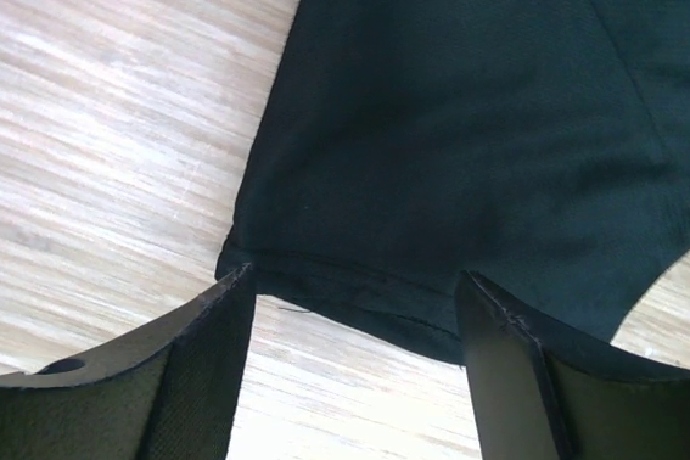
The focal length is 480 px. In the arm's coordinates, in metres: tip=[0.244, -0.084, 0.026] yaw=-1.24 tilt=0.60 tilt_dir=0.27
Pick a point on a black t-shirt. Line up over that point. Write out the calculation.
Black t-shirt: pixel (521, 106)
Spot straight below the gripper: (357, 265)
Error right in the picture ~ 0.052 m
Error up in the picture ~ 0.053 m
Picture right, in the arm's axes = (cos(yaw), sin(yaw)) = (cos(-1.24), sin(-1.24)) = (0.325, -0.946)
Picture up, in the arm's axes = (-sin(yaw), cos(yaw)) = (0.946, 0.325)
Move = error right * picture right + error up * picture up = 0.052 * (0.325, -0.946) + 0.053 * (0.946, 0.325) = (0.067, -0.032) m
Goal = tip + move = (0.244, -0.084) + (0.067, -0.032) = (0.311, -0.116) m
Length of the move = sqrt(0.067**2 + (-0.032)**2) = 0.074 m
Already lined up (within 0.02 m)? 0.074 >= 0.02, so no
